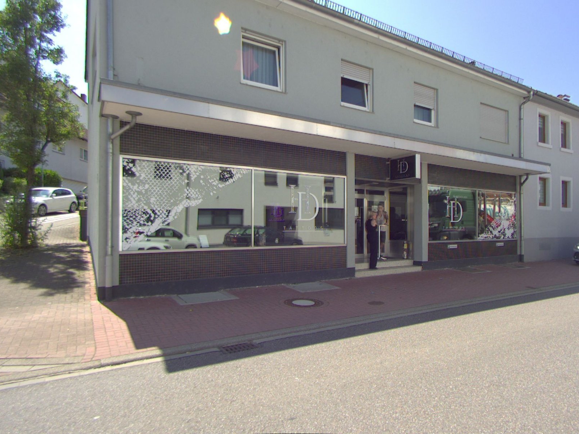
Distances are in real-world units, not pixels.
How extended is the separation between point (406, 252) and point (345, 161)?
409 centimetres

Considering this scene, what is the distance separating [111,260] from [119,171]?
5.39ft

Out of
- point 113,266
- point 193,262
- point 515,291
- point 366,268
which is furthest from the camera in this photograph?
point 366,268

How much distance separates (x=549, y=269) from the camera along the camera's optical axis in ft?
39.2

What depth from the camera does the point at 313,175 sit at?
31.1 feet

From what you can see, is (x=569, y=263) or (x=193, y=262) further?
(x=569, y=263)

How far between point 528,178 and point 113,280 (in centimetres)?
1605

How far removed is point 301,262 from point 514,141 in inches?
441

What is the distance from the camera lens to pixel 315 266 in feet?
30.5

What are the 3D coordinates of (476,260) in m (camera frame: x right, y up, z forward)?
(6.86, -1.53, 12.92)

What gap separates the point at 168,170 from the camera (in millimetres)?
7540

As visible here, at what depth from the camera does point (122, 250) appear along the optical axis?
701 cm

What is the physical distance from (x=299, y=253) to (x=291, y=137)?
2765 millimetres

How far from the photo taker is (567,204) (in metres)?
16.9

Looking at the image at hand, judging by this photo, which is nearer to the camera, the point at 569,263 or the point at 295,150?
the point at 295,150

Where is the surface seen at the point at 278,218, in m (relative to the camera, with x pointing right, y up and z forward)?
(-0.46, -0.07, 15.60)

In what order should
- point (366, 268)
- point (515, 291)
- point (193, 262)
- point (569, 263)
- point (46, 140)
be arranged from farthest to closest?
point (569, 263)
point (46, 140)
point (366, 268)
point (515, 291)
point (193, 262)

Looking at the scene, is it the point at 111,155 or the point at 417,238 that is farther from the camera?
the point at 417,238

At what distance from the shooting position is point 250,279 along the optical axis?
8.37 m

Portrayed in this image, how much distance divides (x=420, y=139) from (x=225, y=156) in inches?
217

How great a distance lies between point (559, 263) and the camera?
1342 cm

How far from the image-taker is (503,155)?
39.9 feet

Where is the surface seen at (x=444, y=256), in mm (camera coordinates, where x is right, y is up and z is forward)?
(5333, -1300, 12104)
